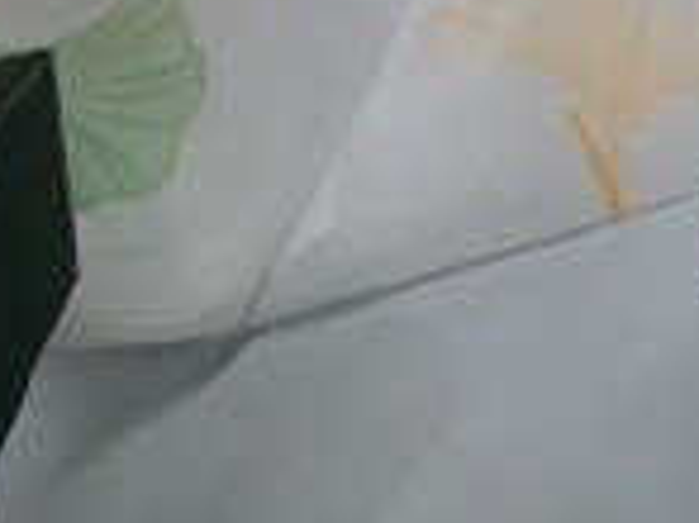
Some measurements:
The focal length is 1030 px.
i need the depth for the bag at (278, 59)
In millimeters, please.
Roughly 149 millimeters.
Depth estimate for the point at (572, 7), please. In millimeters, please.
Roughly 156 millimeters.
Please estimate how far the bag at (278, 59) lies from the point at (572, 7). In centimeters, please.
Roughly 4.7 centimeters.
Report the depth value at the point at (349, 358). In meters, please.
Roughly 0.135 meters.
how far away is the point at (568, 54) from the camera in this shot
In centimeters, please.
Roughly 15.3 centimeters.
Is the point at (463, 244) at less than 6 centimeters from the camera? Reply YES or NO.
NO.
